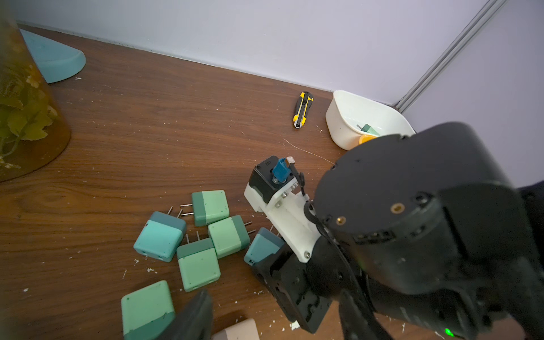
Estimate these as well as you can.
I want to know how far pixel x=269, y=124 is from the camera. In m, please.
roughly 0.436 meters
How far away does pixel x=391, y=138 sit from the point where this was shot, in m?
roughly 0.096 meters
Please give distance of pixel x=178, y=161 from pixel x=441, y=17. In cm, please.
roughly 83.3 centimeters
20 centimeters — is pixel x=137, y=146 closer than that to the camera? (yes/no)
no
